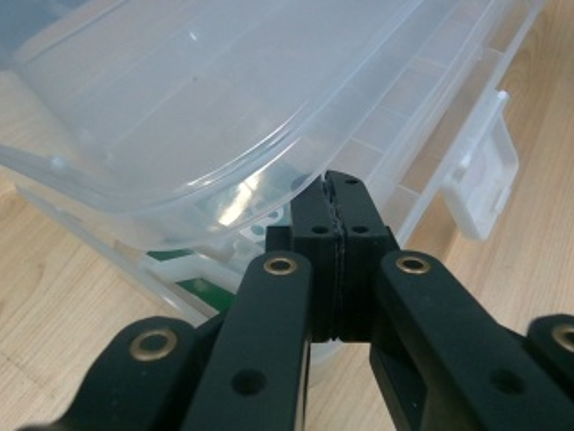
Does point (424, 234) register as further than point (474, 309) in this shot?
Yes

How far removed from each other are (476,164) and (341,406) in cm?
15.6

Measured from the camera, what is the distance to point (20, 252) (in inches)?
11.24

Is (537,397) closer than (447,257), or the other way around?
(537,397)

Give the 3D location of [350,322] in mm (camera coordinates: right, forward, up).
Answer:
(15, 91, -25)

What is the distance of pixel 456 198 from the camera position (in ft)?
0.674

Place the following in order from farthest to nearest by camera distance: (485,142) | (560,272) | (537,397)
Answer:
(560,272)
(485,142)
(537,397)

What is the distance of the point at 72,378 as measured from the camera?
0.774ft

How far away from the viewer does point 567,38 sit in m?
0.398

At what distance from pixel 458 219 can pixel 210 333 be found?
0.185 meters

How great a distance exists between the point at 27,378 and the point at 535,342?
276 mm

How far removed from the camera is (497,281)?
25.7 centimetres

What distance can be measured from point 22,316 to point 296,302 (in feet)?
0.865

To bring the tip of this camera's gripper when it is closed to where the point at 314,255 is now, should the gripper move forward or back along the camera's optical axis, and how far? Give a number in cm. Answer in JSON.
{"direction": "back", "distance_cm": 2.3}

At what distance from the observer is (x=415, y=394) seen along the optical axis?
0.068 metres

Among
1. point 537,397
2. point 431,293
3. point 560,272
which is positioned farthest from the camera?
point 560,272

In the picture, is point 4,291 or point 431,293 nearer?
point 431,293

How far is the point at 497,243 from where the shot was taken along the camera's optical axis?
271 millimetres

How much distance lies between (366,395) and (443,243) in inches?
4.67

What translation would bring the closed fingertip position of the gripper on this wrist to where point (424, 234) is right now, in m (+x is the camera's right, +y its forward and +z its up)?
(0.087, 0.167, -0.012)

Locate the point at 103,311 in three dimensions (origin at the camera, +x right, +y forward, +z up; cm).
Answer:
(-12.1, 25.8, -6.3)

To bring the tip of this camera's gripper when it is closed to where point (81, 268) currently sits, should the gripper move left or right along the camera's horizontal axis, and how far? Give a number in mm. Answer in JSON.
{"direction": "left", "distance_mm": 157}

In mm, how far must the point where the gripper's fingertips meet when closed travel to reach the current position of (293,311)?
49

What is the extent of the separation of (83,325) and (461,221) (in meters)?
0.243

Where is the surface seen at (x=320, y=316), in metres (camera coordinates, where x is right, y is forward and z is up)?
(0.008, 0.090, -0.024)

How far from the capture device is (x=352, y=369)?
23.0 centimetres

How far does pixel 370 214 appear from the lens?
0.096 metres
